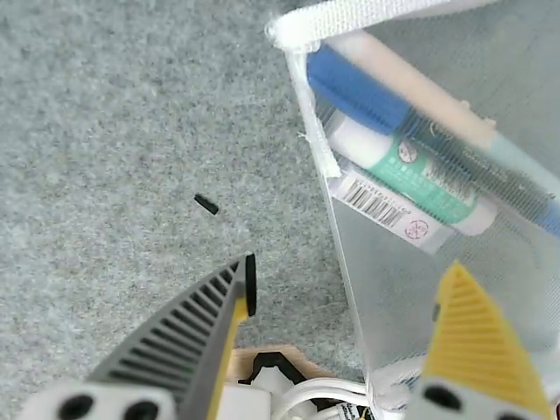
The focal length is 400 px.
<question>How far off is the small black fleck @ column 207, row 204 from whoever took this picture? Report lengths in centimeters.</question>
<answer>18.7 cm</answer>
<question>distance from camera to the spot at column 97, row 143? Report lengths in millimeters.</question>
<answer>174 mm</answer>
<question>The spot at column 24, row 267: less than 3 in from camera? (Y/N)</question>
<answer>N</answer>
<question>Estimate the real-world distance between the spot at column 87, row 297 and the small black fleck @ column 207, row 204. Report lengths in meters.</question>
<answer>0.090 m</answer>
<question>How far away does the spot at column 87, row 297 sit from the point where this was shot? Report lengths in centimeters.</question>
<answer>21.6 cm</answer>
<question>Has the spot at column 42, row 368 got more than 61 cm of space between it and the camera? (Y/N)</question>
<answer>N</answer>
